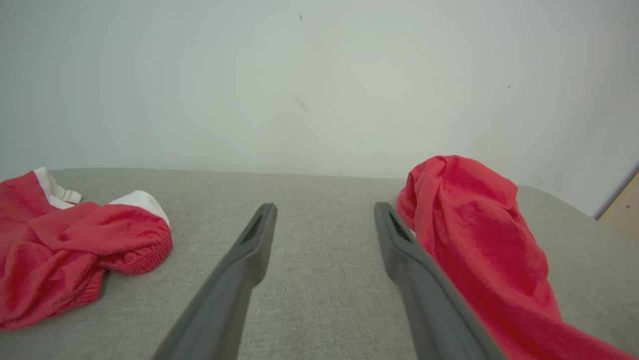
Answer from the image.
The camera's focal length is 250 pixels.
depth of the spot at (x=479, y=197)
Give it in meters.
Looks like 0.19 m.
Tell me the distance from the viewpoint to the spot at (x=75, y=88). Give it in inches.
Close to 17 in.
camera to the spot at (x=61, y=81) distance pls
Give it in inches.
It's 17 in away.
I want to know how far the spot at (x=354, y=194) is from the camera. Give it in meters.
0.35 m or so.
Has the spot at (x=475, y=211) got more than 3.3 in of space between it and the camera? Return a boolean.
True
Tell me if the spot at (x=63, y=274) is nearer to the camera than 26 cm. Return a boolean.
True
